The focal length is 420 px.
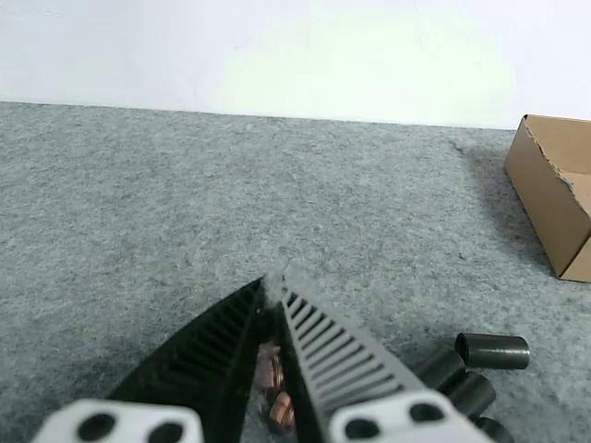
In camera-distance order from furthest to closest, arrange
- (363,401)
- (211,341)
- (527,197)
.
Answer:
(527,197)
(211,341)
(363,401)

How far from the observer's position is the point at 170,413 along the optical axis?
0.07 metres

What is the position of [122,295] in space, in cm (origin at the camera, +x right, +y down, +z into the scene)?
(-10.4, 4.4, 25.2)

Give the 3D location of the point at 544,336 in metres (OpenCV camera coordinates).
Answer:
(0.146, 0.067, 0.245)

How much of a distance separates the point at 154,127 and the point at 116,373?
272mm

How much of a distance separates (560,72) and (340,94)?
221mm

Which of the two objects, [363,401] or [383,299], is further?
[383,299]

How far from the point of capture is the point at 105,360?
8.60 inches

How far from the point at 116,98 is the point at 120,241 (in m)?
0.23

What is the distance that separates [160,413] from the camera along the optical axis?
7.3 cm

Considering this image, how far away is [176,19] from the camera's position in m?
0.40

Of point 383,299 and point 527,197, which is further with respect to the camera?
point 527,197

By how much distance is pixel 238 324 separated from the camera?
11.2 cm

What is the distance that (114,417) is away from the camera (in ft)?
0.24

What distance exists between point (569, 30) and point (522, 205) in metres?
0.19

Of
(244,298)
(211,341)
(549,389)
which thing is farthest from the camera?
(549,389)

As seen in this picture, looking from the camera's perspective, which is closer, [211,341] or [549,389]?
[211,341]

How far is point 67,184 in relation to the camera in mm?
337

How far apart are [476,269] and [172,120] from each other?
0.32m

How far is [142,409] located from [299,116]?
16.05 inches

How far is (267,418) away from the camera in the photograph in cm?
19.9

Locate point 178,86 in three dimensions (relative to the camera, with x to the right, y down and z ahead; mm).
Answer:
(-122, -143, 436)

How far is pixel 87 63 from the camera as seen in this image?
1.388 ft
